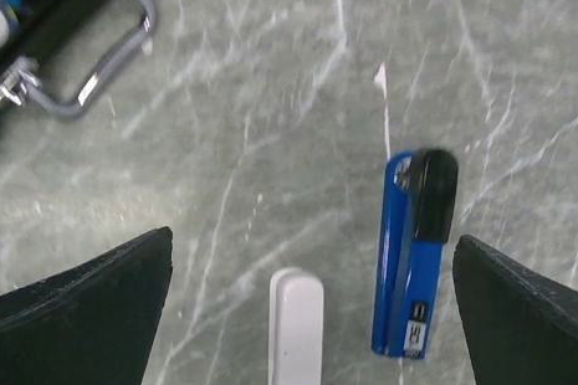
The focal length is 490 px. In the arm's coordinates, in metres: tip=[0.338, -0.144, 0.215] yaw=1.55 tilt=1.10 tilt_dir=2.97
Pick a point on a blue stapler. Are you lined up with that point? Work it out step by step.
Blue stapler: pixel (422, 178)
Where the gripper would land, going straight down: (242, 263)
Offset right in the image ≈ 0.108 m
Offset up in the image ≈ 0.055 m
Image right, in the arm's axes = (cos(yaw), sin(yaw)) = (cos(1.55), sin(1.55)) = (0.021, 1.000)
Image up, in the arm's axes = (-sin(yaw), cos(yaw)) = (-1.000, 0.021)
Move = offset right * image right + offset up * image up = 0.108 * (0.021, 1.000) + 0.055 * (-1.000, 0.021) = (-0.053, 0.109) m
New position = tip + move = (0.338, -0.144) + (-0.053, 0.109) = (0.285, -0.035) m
Length of the move = sqrt((-0.053)^2 + 0.109^2) = 0.121 m
Lined up (within 0.02 m)? 0.121 >= 0.02, so no
